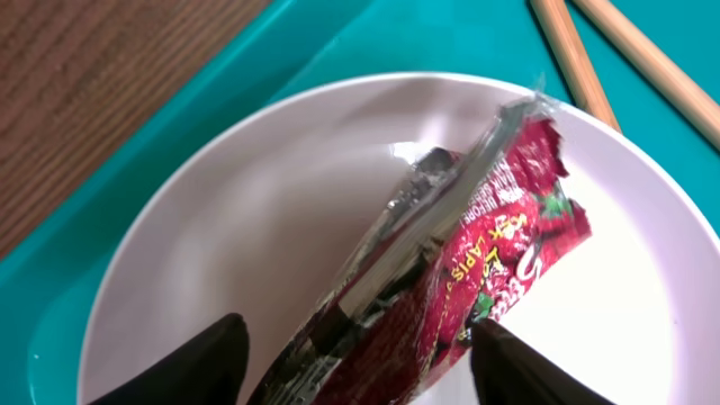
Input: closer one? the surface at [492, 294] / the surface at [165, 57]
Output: surface at [492, 294]
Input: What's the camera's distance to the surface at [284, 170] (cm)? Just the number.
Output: 10.9
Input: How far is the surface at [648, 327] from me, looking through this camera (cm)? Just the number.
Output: 11.2
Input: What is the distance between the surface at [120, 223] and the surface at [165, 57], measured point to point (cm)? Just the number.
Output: 5.5
